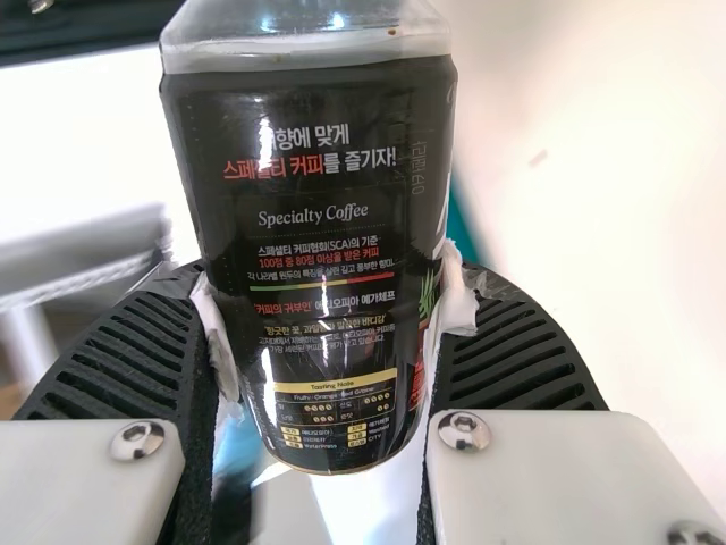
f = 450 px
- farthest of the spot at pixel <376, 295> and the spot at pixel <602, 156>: the spot at pixel <602, 156>
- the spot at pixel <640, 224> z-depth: 30.9 cm
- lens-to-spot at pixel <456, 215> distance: 49.6 cm
